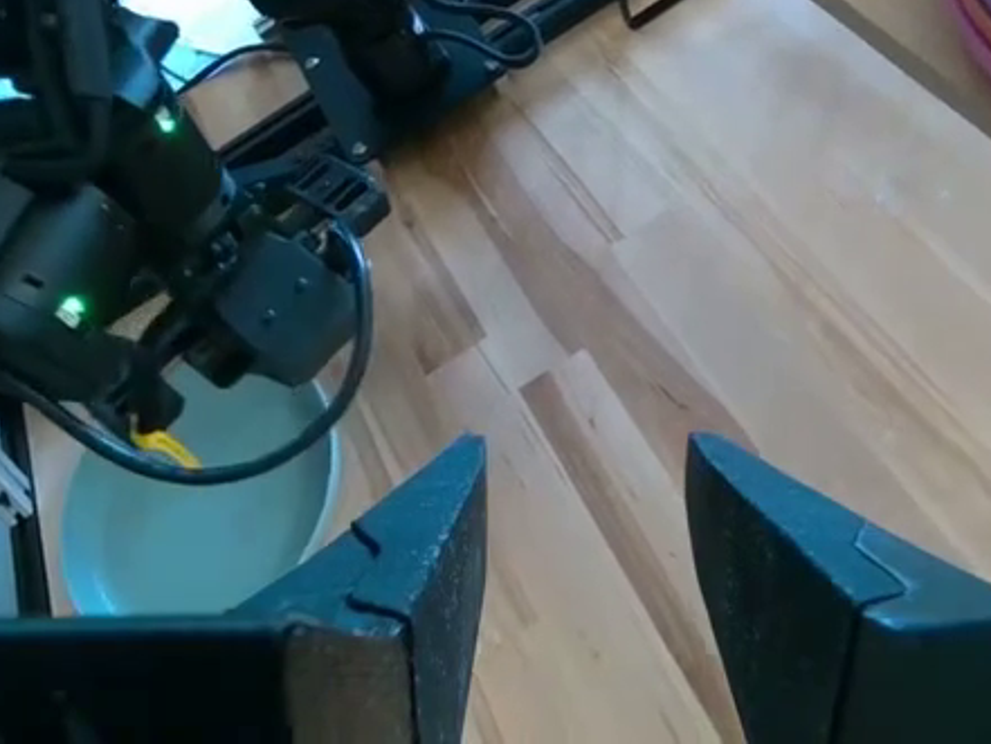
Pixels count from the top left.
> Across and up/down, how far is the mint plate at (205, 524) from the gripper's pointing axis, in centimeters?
left by 20 centimeters, down by 20 centimeters
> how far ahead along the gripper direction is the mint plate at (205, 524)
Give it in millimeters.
273 millimeters
